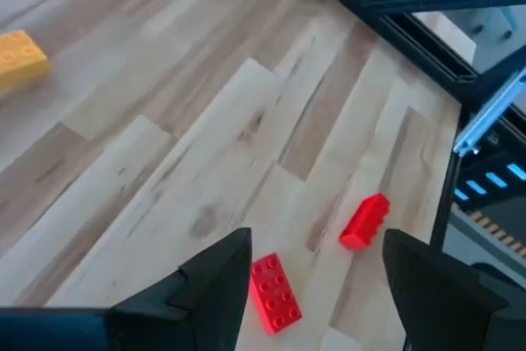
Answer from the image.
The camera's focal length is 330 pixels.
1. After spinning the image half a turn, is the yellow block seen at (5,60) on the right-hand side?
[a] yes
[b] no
[a] yes
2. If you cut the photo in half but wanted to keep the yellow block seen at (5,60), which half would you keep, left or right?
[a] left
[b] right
[a] left
